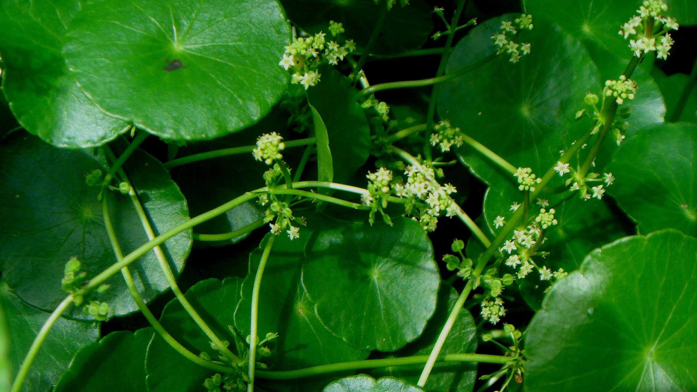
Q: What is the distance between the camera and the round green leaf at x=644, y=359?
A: around 18.7 cm
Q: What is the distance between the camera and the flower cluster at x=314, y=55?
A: around 17.6 cm
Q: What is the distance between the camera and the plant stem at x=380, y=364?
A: around 19.1 cm
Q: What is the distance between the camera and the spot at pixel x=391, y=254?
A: around 20.2 cm
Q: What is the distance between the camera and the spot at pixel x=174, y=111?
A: around 16.1 cm
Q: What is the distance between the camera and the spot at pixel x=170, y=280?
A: around 18.4 cm
